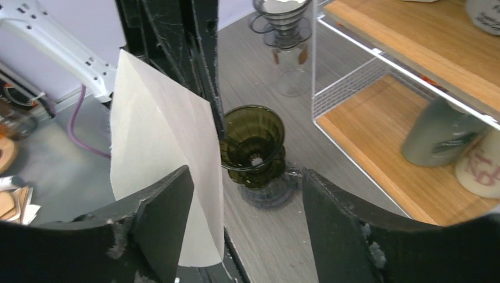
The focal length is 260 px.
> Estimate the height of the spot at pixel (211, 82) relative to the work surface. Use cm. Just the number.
32.5
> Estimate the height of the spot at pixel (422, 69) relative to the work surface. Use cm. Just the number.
24.9
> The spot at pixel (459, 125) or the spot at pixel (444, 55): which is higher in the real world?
spot at pixel (444, 55)
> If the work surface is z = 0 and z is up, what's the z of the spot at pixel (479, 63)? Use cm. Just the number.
25.2
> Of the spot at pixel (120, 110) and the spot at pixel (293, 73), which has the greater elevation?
spot at pixel (120, 110)
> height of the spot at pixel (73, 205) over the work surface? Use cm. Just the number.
0.0
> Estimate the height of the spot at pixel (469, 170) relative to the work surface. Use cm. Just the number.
5.7
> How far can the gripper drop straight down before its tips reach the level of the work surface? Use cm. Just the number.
32.0
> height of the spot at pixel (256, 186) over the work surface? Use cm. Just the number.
10.1
